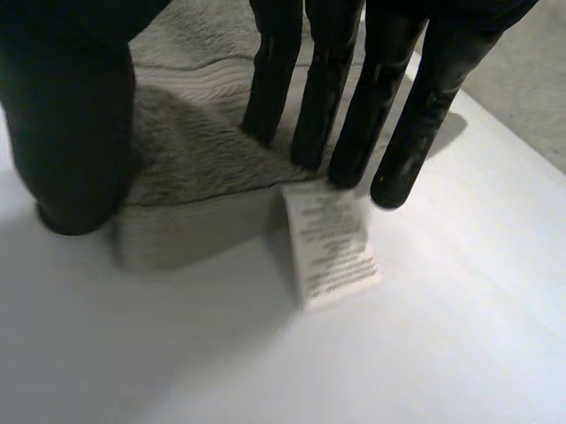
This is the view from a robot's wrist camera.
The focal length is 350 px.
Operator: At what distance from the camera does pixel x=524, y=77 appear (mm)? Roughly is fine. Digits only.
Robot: 585
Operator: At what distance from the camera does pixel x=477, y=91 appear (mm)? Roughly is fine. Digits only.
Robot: 626
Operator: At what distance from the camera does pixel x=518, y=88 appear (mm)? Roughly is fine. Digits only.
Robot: 595
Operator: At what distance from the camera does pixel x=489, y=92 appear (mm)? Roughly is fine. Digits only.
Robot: 618
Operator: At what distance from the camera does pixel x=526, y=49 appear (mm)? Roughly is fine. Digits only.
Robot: 570
